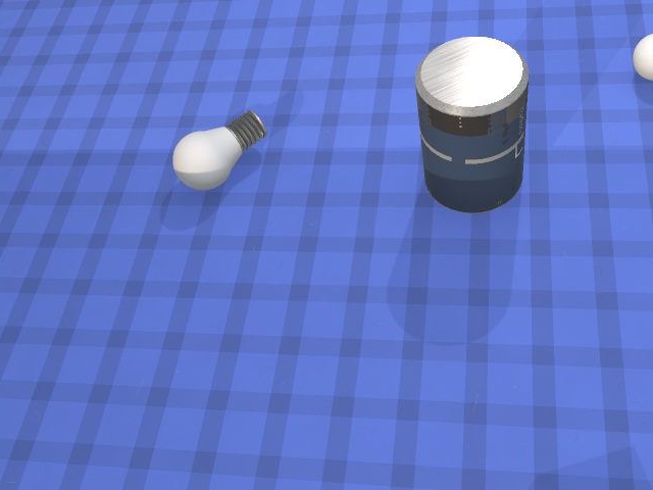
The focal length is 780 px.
how far is it the surface at (495, 42) to the can at pixel (472, 123)
A) 66 millimetres B) 133 millimetres C) 269 millimetres
A
Please report the distance between the lens and the surface at (395, 351).
A) 795 millimetres B) 519 millimetres
B
Say the depth of the can at pixel (472, 123).
A) 491 millimetres B) 1794 millimetres C) 938 millimetres
A
Distance from the surface at (457, 159) to the surface at (484, 142)? A rough figure will do.
25 millimetres.
Is the surface at (63, 2) set back farther from the camera than the surface at (495, 42)?
A) No B) Yes
B
How far into the scene is the surface at (411, 56), counting from the camera?
A) 1458 millimetres B) 681 millimetres
B
Camera distance of the surface at (479, 97)?
A) 803 millimetres B) 488 millimetres C) 297 millimetres
B
How far would I have to move to get from the surface at (395, 351) to the surface at (479, 97) in a straight line?
A) 91 millimetres B) 175 millimetres
B
